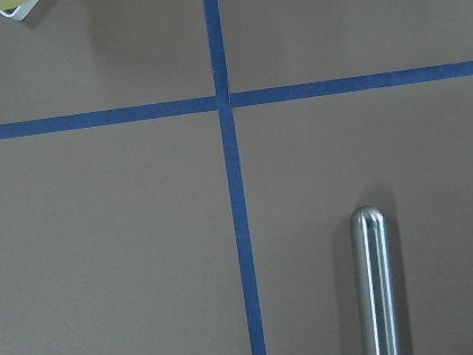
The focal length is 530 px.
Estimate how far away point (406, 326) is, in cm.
36.8
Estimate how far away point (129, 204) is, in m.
0.357
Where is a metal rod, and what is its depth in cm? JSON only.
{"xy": [378, 319], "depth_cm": 35.6}
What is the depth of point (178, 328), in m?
0.361
